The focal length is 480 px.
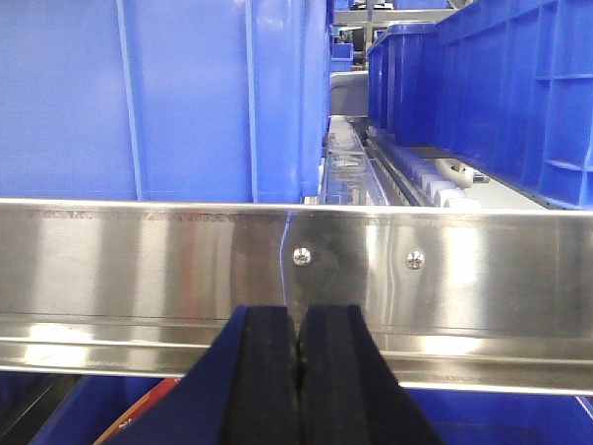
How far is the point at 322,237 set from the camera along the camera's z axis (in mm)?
258

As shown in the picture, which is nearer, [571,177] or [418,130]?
[571,177]

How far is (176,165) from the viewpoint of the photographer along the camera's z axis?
0.27m

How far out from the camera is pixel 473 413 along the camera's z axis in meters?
0.91

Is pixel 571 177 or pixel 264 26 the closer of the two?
pixel 264 26

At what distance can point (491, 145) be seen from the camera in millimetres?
453

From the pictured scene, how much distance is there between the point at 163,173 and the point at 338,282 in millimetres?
116

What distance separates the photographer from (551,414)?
0.86 meters

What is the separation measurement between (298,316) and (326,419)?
19.1cm

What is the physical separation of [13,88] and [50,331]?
139 mm

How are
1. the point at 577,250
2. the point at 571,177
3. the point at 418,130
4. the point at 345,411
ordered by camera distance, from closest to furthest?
the point at 345,411, the point at 577,250, the point at 571,177, the point at 418,130

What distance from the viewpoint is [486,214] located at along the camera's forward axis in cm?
24.7

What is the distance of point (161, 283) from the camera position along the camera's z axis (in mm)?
269

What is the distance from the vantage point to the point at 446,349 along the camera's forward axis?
0.877 ft

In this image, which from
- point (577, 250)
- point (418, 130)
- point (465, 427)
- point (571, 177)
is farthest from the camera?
point (465, 427)

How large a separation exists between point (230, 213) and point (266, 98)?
66mm

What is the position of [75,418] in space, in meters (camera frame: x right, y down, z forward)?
(-0.323, 0.286, 0.723)

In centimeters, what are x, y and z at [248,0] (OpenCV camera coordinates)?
(-2.5, -11.5, 24.7)

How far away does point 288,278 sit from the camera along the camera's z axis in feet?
0.86

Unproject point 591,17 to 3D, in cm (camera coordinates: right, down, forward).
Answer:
(17.0, -11.8, 27.9)

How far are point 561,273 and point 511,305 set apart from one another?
29mm

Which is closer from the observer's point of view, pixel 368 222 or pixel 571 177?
pixel 368 222

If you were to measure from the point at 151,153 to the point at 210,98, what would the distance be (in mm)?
46
